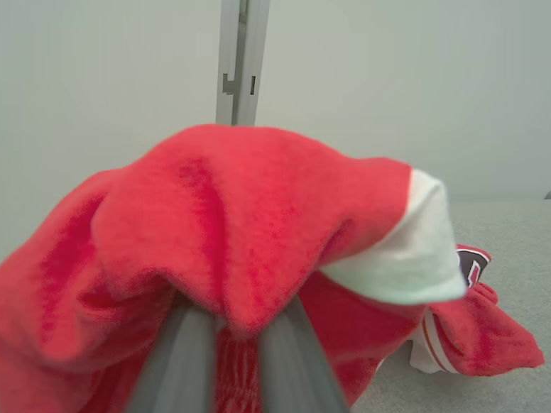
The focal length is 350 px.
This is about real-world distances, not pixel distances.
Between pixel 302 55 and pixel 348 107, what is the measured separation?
15.4 cm

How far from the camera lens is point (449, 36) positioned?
2.428 feet

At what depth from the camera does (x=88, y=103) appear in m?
0.576

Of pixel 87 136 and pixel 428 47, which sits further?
pixel 428 47

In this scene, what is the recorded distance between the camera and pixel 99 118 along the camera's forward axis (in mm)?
596

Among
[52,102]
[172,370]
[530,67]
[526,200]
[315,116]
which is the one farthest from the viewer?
[526,200]

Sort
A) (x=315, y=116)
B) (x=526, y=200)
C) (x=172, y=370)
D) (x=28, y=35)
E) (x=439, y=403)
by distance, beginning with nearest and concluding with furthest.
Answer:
1. (x=172, y=370)
2. (x=439, y=403)
3. (x=28, y=35)
4. (x=315, y=116)
5. (x=526, y=200)

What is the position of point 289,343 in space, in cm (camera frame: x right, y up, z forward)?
(0.2, -2.6, 6.8)

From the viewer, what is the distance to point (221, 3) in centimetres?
57.7

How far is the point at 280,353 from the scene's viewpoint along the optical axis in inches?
2.60

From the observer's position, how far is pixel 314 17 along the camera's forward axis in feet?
2.087

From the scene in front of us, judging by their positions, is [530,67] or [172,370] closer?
[172,370]

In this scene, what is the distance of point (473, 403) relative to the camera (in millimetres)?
291

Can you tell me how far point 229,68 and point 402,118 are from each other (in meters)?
0.402

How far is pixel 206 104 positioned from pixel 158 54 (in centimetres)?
12.5

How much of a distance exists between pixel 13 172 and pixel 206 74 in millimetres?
408

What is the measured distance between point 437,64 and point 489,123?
23.4 cm

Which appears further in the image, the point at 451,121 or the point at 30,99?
the point at 451,121

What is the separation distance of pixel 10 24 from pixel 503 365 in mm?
720

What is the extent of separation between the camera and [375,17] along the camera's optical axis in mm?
671

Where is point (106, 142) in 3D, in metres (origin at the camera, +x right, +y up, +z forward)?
(-0.320, 0.122, 0.621)

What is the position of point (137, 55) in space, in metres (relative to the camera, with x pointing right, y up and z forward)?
(-0.237, 0.262, 0.569)

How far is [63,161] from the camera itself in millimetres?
610
